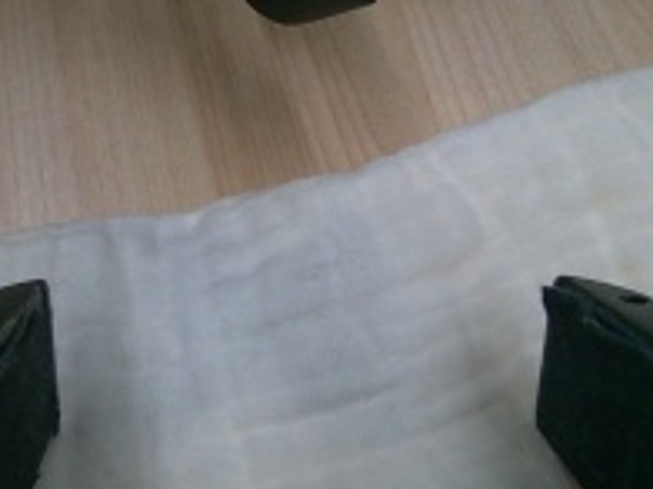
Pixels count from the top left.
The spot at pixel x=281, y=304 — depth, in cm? 11.8
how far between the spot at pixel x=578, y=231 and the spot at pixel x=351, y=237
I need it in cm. 3.7
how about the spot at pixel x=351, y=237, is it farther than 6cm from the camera Yes.
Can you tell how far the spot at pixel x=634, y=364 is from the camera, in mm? 77
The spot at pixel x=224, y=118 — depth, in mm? 146
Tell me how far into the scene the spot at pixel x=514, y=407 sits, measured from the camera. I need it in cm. 9.9
